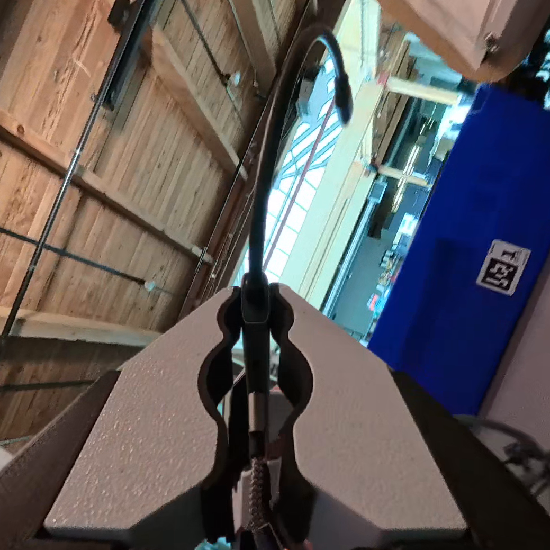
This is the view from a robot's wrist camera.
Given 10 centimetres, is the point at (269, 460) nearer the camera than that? No.
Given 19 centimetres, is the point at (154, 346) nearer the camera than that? Yes.
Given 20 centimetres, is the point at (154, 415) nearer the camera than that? Yes.
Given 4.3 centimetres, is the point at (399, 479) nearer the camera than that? No.
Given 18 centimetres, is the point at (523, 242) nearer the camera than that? No.
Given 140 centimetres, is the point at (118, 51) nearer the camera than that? No.
